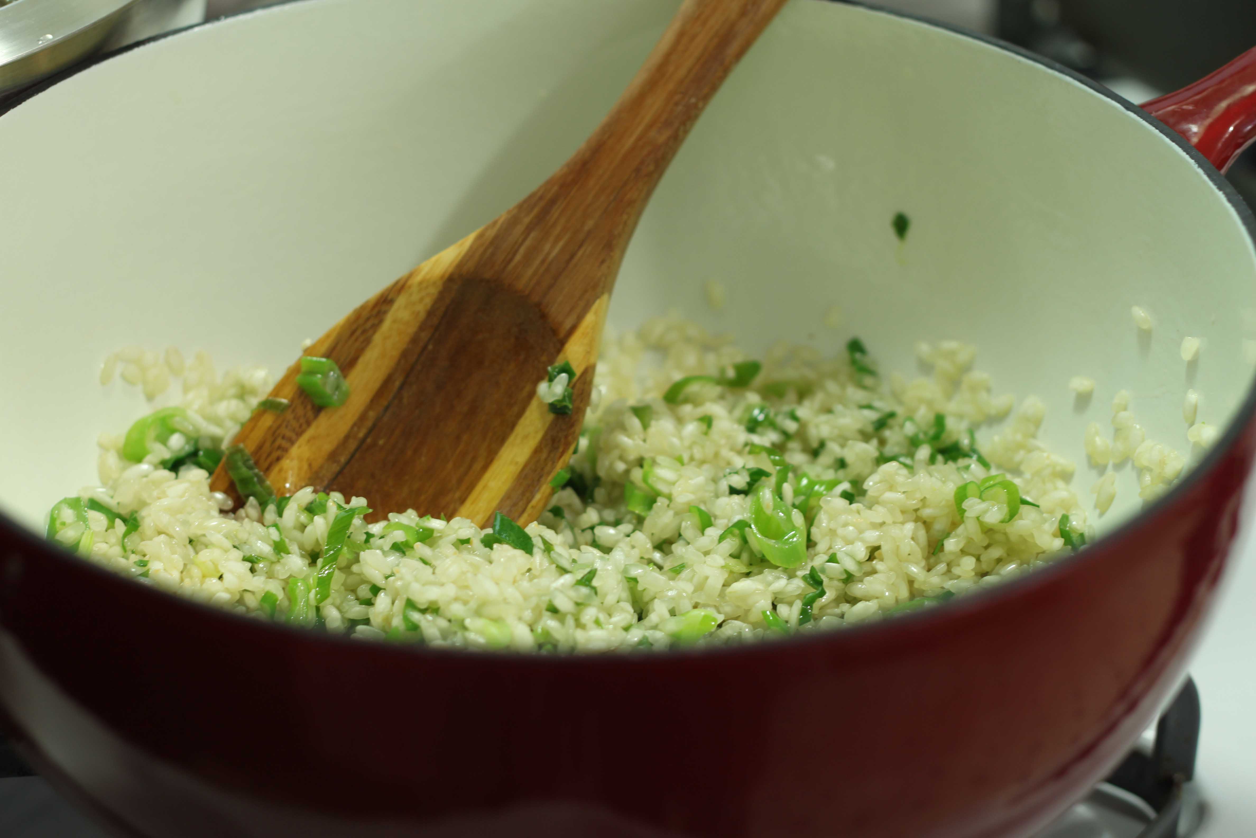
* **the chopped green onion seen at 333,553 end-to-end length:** 2.1 centimeters
